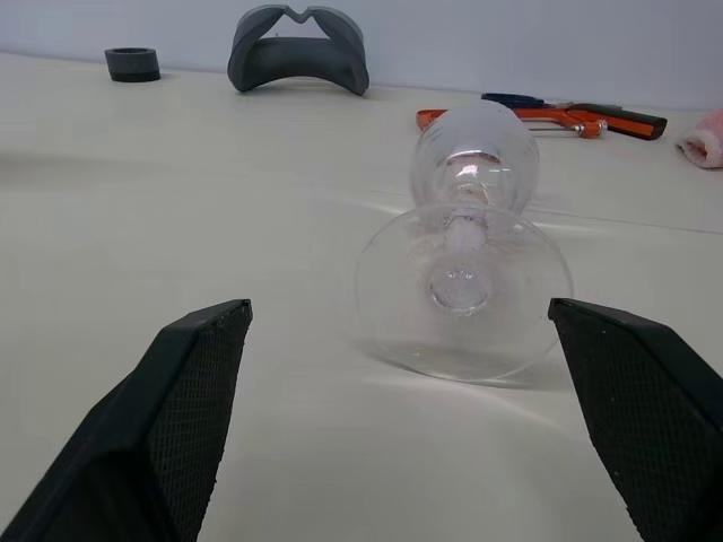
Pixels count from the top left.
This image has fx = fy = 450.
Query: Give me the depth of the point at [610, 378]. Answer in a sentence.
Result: Seen from the camera, the point at [610, 378] lies at a depth of 8.0 cm.
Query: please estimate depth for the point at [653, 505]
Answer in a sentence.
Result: The point at [653, 505] appears at a camera distance of 6.8 cm.
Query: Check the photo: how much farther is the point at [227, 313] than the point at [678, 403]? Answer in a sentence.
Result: Seen from the camera, the point at [227, 313] lies further off than the point at [678, 403] by about 2.8 cm.
